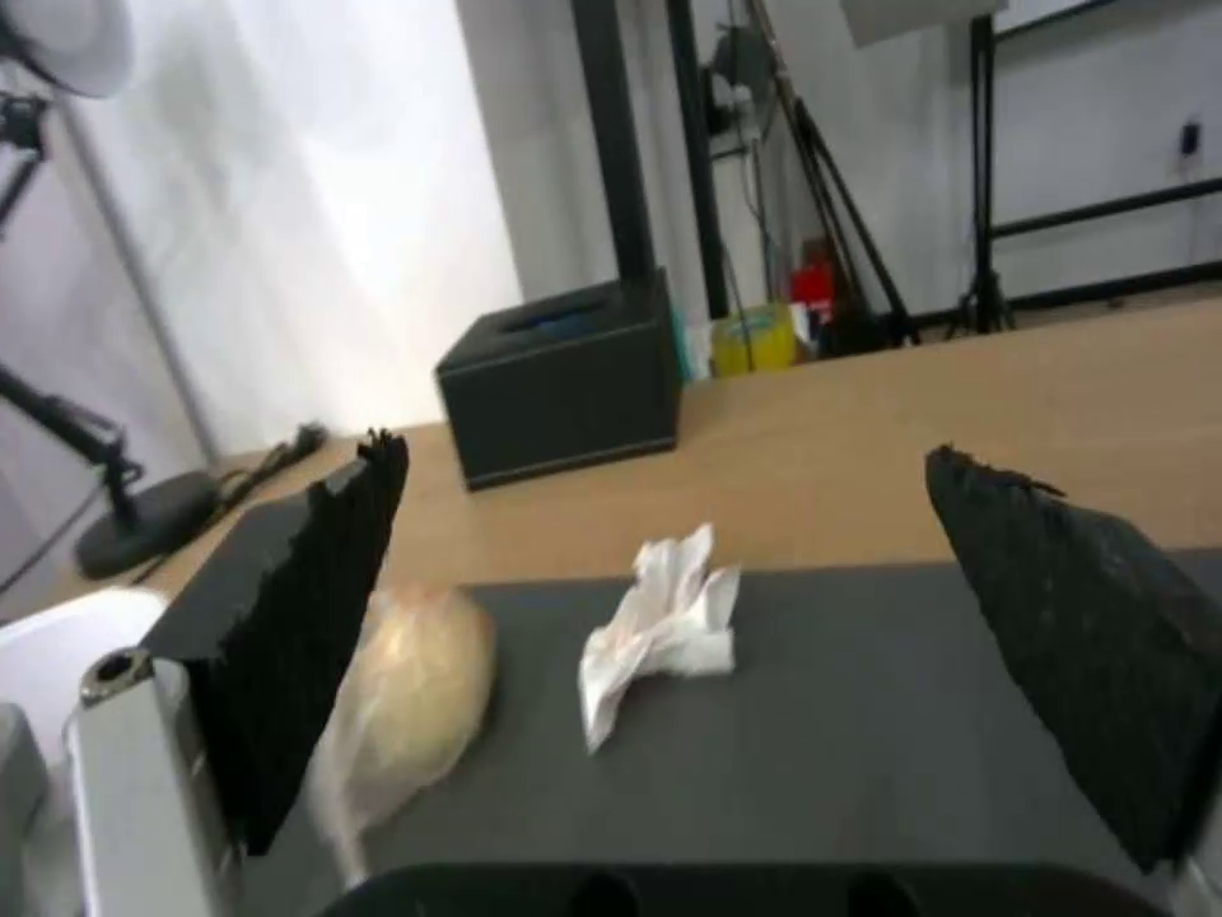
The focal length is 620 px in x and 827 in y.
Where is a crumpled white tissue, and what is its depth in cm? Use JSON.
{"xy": [663, 628], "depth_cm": 33.9}
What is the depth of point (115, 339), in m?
0.817
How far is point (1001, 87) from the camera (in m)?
2.346
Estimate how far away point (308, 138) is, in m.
0.683
